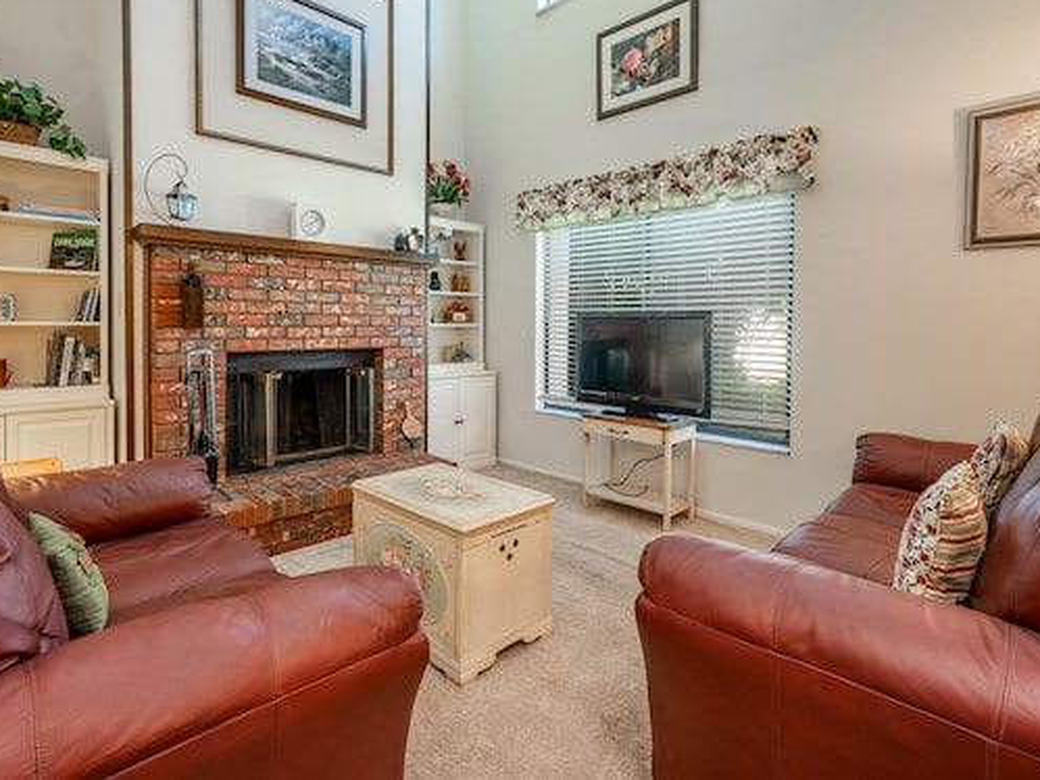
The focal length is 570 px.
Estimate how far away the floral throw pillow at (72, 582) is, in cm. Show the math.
Endpoints: (36, 513), (85, 635)
Real size ~ 25.1 cm
Size in the image = sqrt((85 - 36)**2 + (635 - 513)**2) = 131 px
Depth = focal length * real size / size in the image = 570 * 25.1 / 131 = 109.2 cm
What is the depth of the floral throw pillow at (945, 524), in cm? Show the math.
Endpoints: (967, 460), (925, 598)
Real size ~ 29.6 cm
Size in the image = sqrt((967 - 925)**2 + (598 - 460)**2) = 144 px
Depth = focal length * real size / size in the image = 570 * 29.6 / 144 = 117.2 cm
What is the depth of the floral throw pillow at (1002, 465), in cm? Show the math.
Endpoints: (1026, 437), (983, 508)
Real size ~ 23.6 cm
Size in the image = sqrt((1026 - 983)**2 + (508 - 437)**2) = 83 px
Depth = focal length * real size / size in the image = 570 * 23.6 / 83 = 162.1 cm
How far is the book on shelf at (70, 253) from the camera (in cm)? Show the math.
Endpoints: (50, 250), (98, 250)
Real size ~ 26.2 cm
Size in the image = 98 - 50 = 48 px
Depth = focal length * real size / size in the image = 570 * 26.2 / 48 = 311.1 cm
